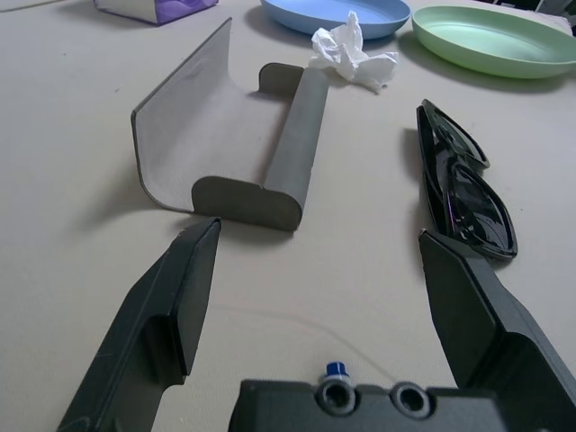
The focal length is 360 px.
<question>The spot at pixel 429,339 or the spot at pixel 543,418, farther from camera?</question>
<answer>That's the spot at pixel 429,339.</answer>
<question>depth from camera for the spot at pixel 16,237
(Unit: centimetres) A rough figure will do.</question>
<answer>Roughly 18 centimetres.</answer>
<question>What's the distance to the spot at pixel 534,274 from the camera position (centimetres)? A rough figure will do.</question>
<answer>Estimated at 19 centimetres.</answer>
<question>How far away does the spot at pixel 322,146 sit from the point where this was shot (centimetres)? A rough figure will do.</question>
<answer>It's 26 centimetres away.</answer>
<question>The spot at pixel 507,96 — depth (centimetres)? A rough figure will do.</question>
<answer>About 35 centimetres from the camera.</answer>
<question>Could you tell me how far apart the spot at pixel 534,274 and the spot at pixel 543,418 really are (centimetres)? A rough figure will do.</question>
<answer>Roughly 15 centimetres in a straight line.</answer>
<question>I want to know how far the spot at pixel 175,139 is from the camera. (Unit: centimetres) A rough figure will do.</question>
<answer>It's 22 centimetres away.</answer>
